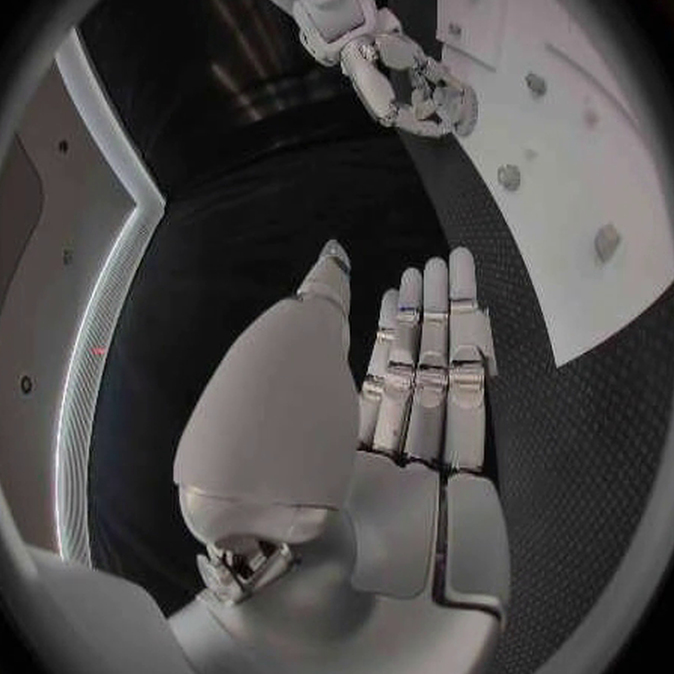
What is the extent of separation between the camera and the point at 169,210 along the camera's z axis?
1.24 meters

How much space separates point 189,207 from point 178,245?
0.34m

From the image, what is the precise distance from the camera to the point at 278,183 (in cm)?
112.4

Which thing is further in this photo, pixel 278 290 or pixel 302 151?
pixel 302 151

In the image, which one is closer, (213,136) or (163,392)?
(163,392)

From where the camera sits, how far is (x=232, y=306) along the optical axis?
840 millimetres

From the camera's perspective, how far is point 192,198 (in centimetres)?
123.0

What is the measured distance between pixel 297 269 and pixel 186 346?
0.60 meters

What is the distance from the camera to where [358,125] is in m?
1.21

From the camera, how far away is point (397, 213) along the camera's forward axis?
91.7cm

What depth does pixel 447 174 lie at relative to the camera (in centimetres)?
33.2

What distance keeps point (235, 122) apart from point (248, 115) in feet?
0.32

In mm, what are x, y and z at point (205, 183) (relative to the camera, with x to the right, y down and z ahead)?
(-1054, -994, 1277)

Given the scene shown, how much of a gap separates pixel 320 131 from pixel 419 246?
42.52 inches

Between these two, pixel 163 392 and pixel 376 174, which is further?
pixel 376 174

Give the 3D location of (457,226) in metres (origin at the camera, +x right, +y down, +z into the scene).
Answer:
(0.239, -0.172, 0.344)

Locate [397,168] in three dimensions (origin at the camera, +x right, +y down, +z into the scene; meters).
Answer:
(0.372, -0.817, 1.059)

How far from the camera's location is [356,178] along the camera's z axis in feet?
3.45

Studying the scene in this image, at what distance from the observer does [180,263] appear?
3.240ft

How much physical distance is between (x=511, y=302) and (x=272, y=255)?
36.21 inches

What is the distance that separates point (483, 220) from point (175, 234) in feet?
5.40
